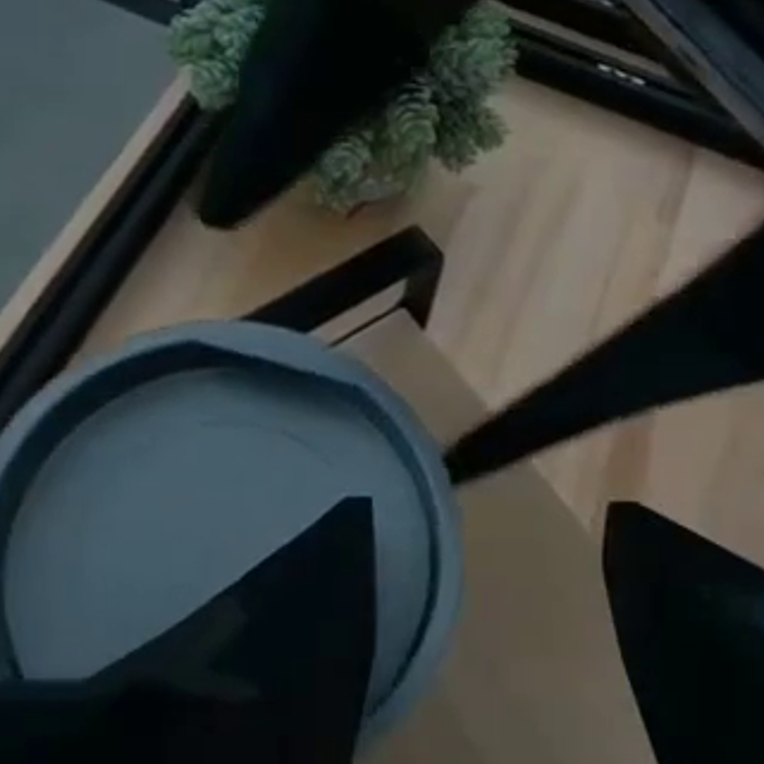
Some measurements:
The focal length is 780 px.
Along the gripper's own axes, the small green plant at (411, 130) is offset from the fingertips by 20 millimetres left, 55 millimetres up and 231 millimetres forward.
